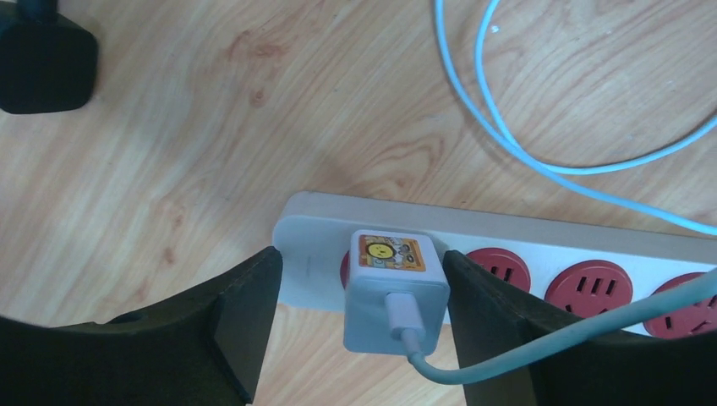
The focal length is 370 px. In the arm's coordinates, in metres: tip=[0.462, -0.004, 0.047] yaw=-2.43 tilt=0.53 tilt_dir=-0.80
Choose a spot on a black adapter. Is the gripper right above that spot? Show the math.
Black adapter: pixel (48, 46)
Where the gripper would land: (363, 252)
Gap right in the image ≈ -0.116 m
Gap up in the image ≈ 0.076 m
Image right, in the arm's axes = (cos(yaw), sin(yaw)) = (cos(-2.43), sin(-2.43)) = (-0.757, -0.653)
Image up, in the arm's axes = (-sin(yaw), cos(yaw)) = (0.653, -0.757)
Move = gap right * image right + gap up * image up = -0.116 * (-0.757, -0.653) + 0.076 * (0.653, -0.757) = (0.137, 0.018) m
Target = tip + move = (0.462, -0.004) + (0.137, 0.018) = (0.599, 0.014) m
Distance to move = sqrt(0.137^2 + 0.018^2) = 0.138 m
Lined up (within 0.02 m)? 0.138 >= 0.02, so no
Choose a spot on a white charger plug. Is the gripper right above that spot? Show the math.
White charger plug: pixel (396, 285)
Where the gripper would land: (363, 252)
Gap right in the image ≈ 0.012 m
Gap up in the image ≈ 0.007 m, after correcting for the viewing angle (in raw pixels, the point is below the landing spot)
Image right, in the arm's axes = (cos(yaw), sin(yaw)) = (cos(-2.43), sin(-2.43)) = (-0.757, -0.653)
Image up, in the arm's axes = (-sin(yaw), cos(yaw)) = (0.653, -0.757)
Move = gap right * image right + gap up * image up = 0.012 * (-0.757, -0.653) + 0.007 * (0.653, -0.757) = (-0.005, -0.013) m
Target = tip + move = (0.462, -0.004) + (-0.005, -0.013) = (0.457, -0.017) m
Distance to move = sqrt((-0.005)^2 + (-0.013)^2) = 0.014 m
Lined up (within 0.02 m)? 0.014 < 0.02, so yes
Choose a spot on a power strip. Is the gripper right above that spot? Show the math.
Power strip: pixel (556, 245)
Where the gripper would land: (363, 252)
Gap right in the image ≈ 0.081 m
Gap up in the image ≈ 0.002 m
Image right, in the arm's axes = (cos(yaw), sin(yaw)) = (cos(-2.43), sin(-2.43)) = (-0.757, -0.653)
Image up, in the arm's axes = (-sin(yaw), cos(yaw)) = (0.653, -0.757)
Move = gap right * image right + gap up * image up = 0.081 * (-0.757, -0.653) + 0.002 * (0.653, -0.757) = (-0.060, -0.054) m
Target = tip + move = (0.462, -0.004) + (-0.060, -0.054) = (0.402, -0.058) m
Distance to move = sqrt((-0.060)^2 + (-0.054)^2) = 0.081 m
Lined up (within 0.02 m)? 0.081 >= 0.02, so no
